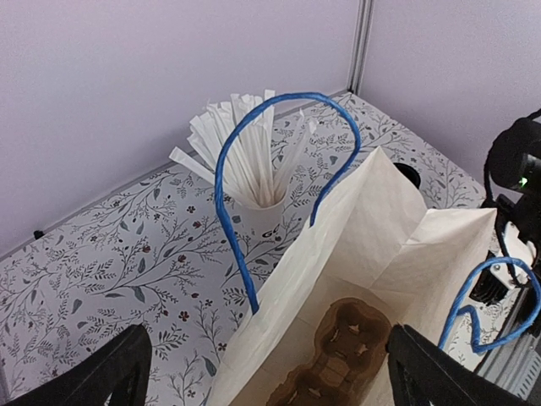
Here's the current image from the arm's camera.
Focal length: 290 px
Question: Tell me the distance from the camera to the spot at (162, 391). In centimetres, please.
Answer: 33.7 centimeters

Question: How far into the scene is the spot at (90, 291), counting from the camera? In centimetres, please.
Answer: 43.3 centimeters

Question: The spot at (199, 75) vs the spot at (356, 204), which is nearer the lens?
Answer: The spot at (356, 204)

Question: Between the spot at (485, 354) and the spot at (478, 194), how much farther out is the latter? In centimetres, please.
Answer: 22.6 centimeters

Question: Any idea how far the spot at (438, 105) is from the spot at (199, 75)? In centimetres, please.
Answer: 61.2 centimeters

Question: How far apart, point to point, are the spot at (478, 194) and the spot at (162, 391)? In centimetres, please.
Answer: 76.2 centimeters

